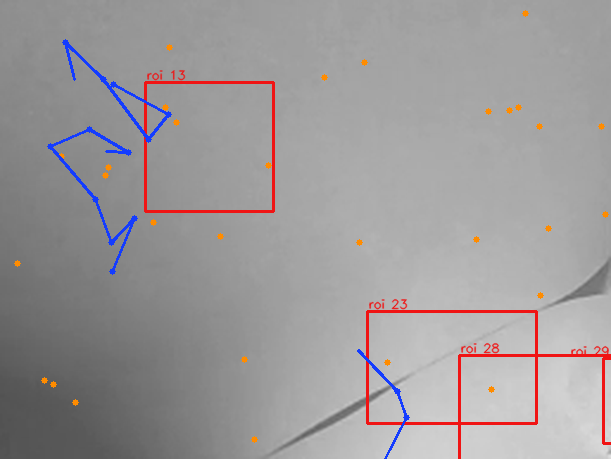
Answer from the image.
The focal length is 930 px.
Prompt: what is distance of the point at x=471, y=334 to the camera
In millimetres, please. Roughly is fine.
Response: about 98 mm

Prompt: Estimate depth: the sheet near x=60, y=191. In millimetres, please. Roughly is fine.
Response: about 63 mm

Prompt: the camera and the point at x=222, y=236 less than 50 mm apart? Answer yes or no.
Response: no

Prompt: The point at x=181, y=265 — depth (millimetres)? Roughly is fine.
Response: about 71 mm

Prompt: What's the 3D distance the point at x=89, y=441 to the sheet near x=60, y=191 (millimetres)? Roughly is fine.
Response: about 20 mm

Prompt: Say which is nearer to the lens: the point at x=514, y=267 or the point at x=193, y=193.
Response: the point at x=193, y=193

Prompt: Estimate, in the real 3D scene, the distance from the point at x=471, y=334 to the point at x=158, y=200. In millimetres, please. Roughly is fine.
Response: about 43 mm

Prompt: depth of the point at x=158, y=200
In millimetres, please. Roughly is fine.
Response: about 68 mm

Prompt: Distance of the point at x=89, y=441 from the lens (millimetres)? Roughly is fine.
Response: about 70 mm

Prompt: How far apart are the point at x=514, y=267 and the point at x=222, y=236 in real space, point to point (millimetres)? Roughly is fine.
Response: about 39 mm

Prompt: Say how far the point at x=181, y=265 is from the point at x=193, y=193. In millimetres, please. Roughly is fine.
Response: about 6 mm

